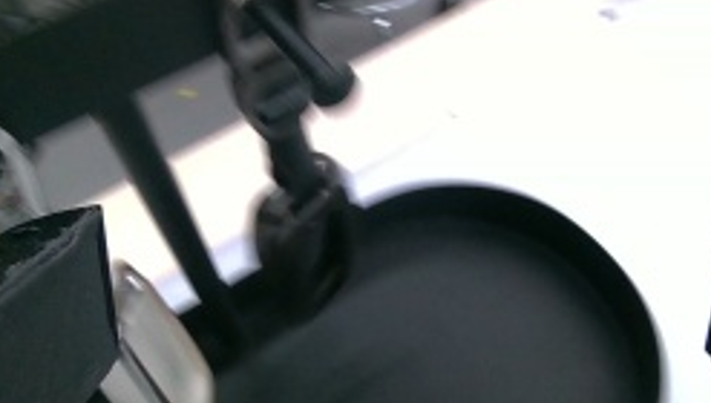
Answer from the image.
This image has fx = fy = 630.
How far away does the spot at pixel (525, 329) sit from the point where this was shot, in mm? 276 millimetres
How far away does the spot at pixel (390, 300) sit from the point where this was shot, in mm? 287 millimetres
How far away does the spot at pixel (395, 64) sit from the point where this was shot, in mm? 407 millimetres
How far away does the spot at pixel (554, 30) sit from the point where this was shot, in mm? 417 millimetres
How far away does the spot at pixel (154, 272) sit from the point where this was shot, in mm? 327 millimetres
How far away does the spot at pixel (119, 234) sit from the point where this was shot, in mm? 346 millimetres
